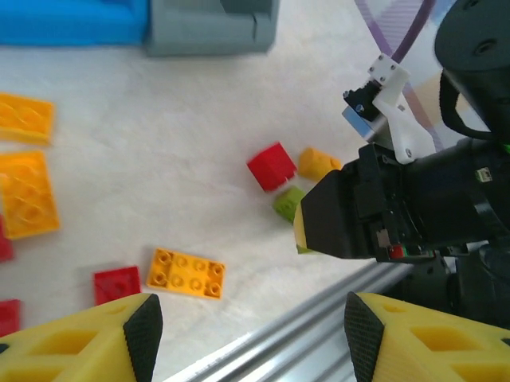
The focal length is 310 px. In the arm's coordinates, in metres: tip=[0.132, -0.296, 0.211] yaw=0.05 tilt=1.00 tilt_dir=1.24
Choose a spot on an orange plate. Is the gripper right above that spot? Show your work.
Orange plate: at (188, 272)
Spot straight below the gripper: (129, 327)
Error right in the image ≈ 0.036 m
Error up in the image ≈ 0.042 m
Image right, in the arm's axes = (cos(yaw), sin(yaw)) = (cos(0.05), sin(0.05)) = (0.999, 0.050)
Image up, in the arm's axes = (-sin(yaw), cos(yaw)) = (-0.050, 0.999)
Move = error right * image right + error up * image up = 0.036 * (0.999, 0.050) + 0.042 * (-0.050, 0.999) = (0.034, 0.044) m
New position = tip + move = (0.132, -0.296) + (0.034, 0.044) = (0.166, -0.252) m
Distance to move = sqrt(0.034^2 + 0.044^2) = 0.056 m
Lined up (within 0.02 m)? 0.056 >= 0.02, so no
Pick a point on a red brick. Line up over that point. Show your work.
Red brick: at (271, 165)
Spot straight below the gripper: (129, 327)
Error right in the image ≈ 0.111 m
Error up in the image ≈ 0.157 m
Image right, in the arm's axes = (cos(yaw), sin(yaw)) = (cos(0.05), sin(0.05)) = (0.999, 0.050)
Image up, in the arm's axes = (-sin(yaw), cos(yaw)) = (-0.050, 0.999)
Move = error right * image right + error up * image up = 0.111 * (0.999, 0.050) + 0.157 * (-0.050, 0.999) = (0.103, 0.162) m
New position = tip + move = (0.132, -0.296) + (0.103, 0.162) = (0.235, -0.134) m
Distance to move = sqrt(0.103^2 + 0.162^2) = 0.192 m
Already lined up (within 0.02 m)? 0.192 >= 0.02, so no
